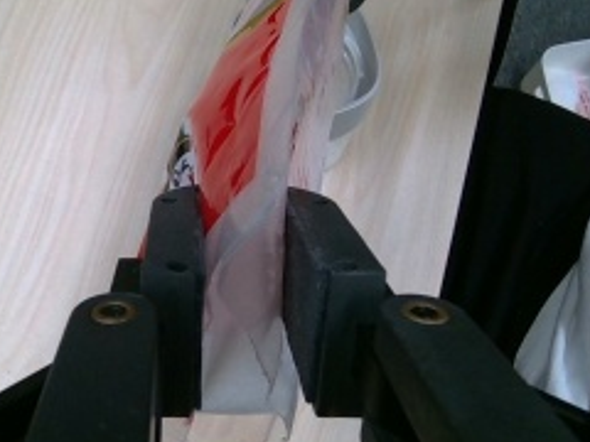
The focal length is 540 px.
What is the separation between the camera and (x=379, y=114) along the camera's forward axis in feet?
1.291

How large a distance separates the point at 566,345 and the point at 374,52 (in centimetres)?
24.9

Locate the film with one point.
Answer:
[244,271]

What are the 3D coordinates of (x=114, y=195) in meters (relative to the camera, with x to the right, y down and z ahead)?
(-0.125, -0.018, 0.358)

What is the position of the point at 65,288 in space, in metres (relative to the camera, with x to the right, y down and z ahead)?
(-0.153, 0.045, 0.337)

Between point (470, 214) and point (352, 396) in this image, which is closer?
point (352, 396)

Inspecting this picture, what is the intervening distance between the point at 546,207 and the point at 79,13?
39.5 centimetres

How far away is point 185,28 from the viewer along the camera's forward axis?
397 millimetres

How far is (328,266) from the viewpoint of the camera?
3.33 inches

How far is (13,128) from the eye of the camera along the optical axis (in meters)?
0.362

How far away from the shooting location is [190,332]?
0.274ft

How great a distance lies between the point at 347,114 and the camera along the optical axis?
0.280 m

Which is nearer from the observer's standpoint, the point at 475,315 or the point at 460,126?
the point at 460,126

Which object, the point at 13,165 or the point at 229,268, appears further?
the point at 13,165

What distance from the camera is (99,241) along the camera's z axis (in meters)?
0.348

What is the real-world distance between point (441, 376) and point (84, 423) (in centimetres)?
4.2

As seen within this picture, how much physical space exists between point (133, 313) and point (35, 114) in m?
0.348

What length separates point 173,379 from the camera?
0.277ft
